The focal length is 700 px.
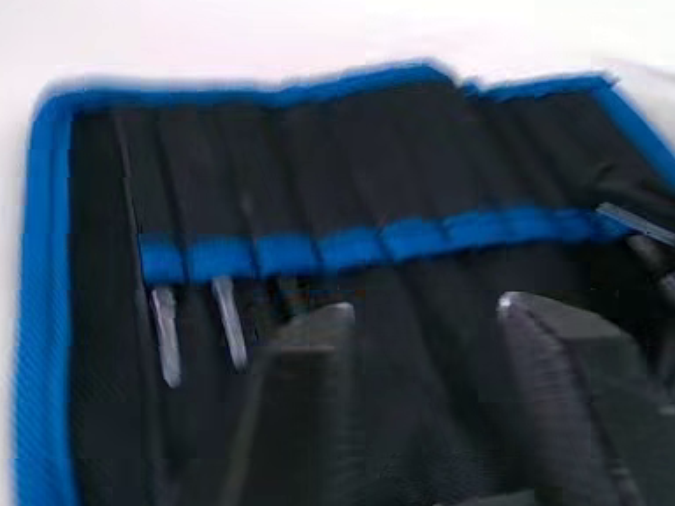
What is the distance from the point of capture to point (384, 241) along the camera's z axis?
0.200 metres

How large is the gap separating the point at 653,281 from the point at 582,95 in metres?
0.095

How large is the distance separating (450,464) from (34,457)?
87 mm

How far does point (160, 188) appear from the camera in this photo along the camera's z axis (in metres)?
0.203

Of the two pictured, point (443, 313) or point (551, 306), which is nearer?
point (551, 306)

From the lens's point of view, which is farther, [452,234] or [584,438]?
[452,234]

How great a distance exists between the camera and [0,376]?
16.0cm

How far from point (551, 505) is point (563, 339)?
0.059 feet

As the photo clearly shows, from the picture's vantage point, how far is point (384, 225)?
205 millimetres

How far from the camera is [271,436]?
65 mm

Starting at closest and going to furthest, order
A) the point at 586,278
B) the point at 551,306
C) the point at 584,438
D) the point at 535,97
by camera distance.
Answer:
1. the point at 584,438
2. the point at 551,306
3. the point at 586,278
4. the point at 535,97

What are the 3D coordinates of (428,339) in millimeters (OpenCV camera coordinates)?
(23, 22, 178)

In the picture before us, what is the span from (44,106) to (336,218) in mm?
99

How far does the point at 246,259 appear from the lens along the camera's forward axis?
0.622 ft

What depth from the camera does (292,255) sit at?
0.192 meters

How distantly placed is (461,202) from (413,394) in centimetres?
7.3

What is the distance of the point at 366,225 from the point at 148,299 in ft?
0.216

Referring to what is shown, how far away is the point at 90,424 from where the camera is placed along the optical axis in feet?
0.493

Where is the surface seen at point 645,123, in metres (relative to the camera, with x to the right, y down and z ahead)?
(0.115, -0.048, 0.252)

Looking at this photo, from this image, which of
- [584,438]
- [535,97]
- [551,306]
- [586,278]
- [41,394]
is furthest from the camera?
[535,97]

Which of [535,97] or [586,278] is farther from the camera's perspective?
[535,97]

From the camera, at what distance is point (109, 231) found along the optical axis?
189 millimetres

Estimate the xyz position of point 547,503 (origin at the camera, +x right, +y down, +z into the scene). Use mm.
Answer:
(22, 26, 71)
